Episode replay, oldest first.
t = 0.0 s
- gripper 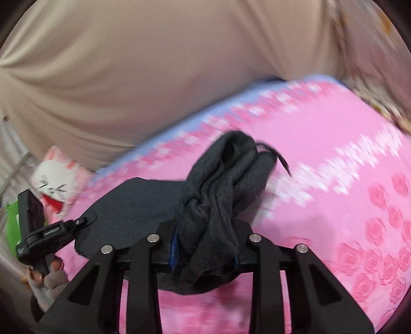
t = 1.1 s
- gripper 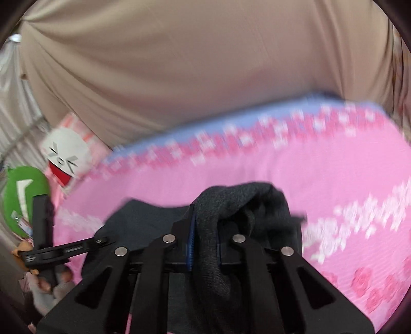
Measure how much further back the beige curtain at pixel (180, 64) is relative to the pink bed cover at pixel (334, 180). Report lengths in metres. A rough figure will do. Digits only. 0.15
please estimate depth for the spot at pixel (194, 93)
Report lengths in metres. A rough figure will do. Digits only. 0.42
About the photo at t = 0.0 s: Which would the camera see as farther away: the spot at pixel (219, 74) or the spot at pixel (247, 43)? spot at pixel (219, 74)
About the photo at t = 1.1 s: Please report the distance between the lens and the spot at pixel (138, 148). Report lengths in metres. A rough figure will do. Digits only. 0.62
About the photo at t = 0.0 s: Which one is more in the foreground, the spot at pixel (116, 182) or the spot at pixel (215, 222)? spot at pixel (215, 222)
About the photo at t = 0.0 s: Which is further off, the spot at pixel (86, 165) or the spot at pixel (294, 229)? spot at pixel (86, 165)
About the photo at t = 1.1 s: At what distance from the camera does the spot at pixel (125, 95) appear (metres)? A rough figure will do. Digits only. 0.45
